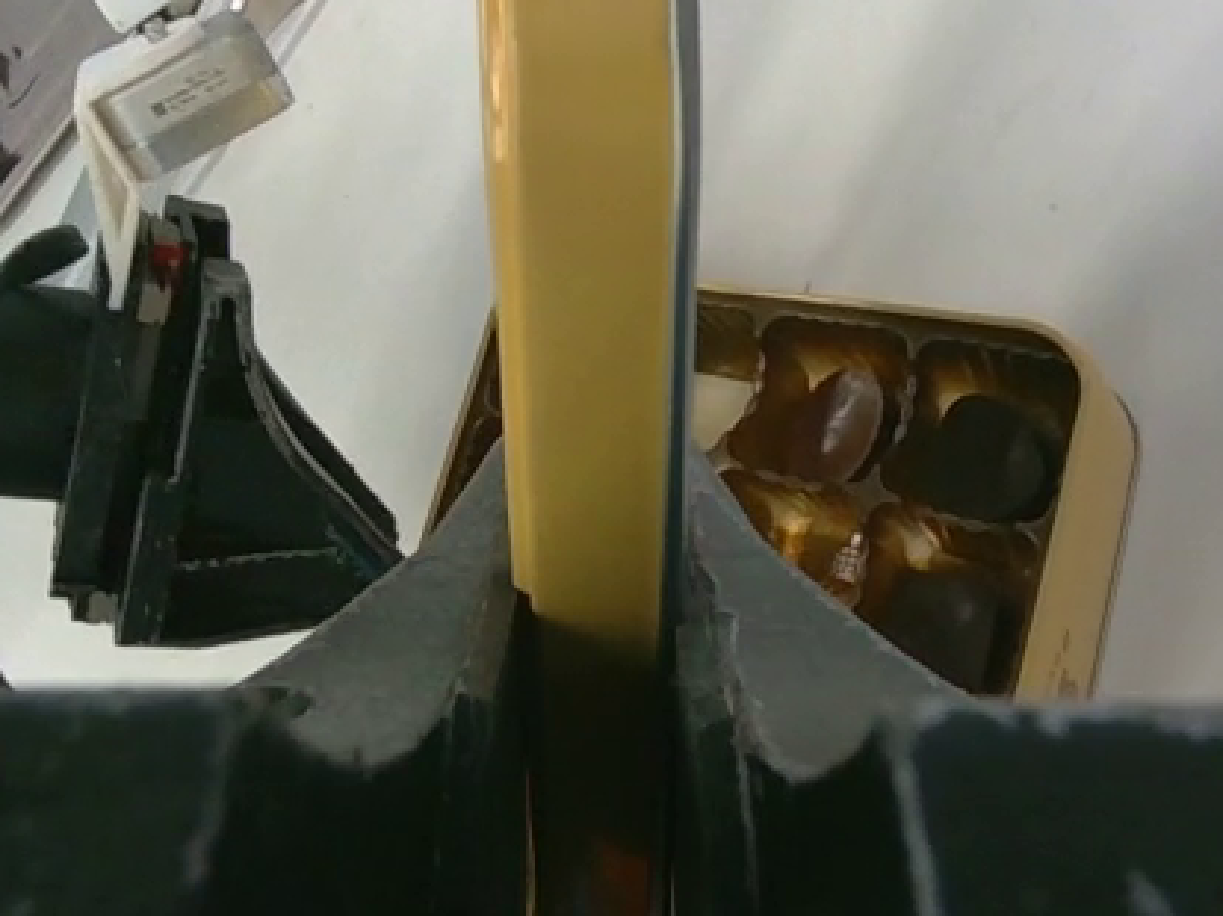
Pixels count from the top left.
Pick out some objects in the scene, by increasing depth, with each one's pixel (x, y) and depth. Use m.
1. chocolate candy: [988, 459], 0.309 m
2. chocolate candy: [831, 435], 0.335 m

